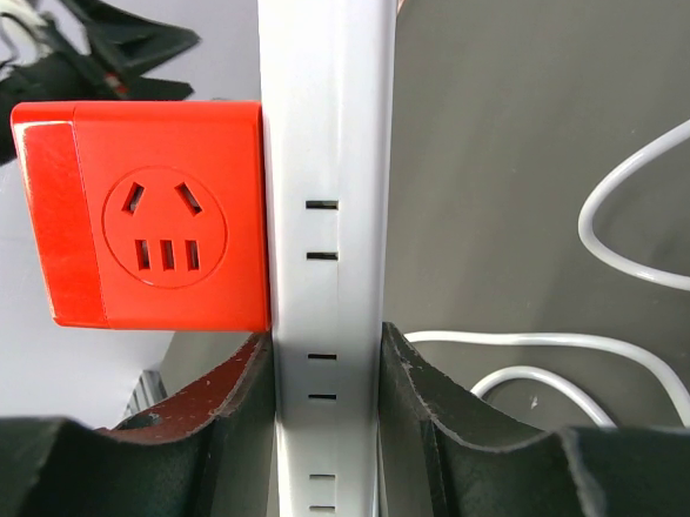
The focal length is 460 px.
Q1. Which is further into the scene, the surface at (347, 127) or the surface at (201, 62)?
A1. surface at (201, 62)

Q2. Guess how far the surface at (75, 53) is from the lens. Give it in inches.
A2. 15.7

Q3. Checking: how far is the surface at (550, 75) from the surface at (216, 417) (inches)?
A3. 13.2

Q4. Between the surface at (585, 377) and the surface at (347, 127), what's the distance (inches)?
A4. 8.4

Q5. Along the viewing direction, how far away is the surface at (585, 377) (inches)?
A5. 9.6

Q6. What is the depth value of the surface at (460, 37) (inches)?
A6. 16.2

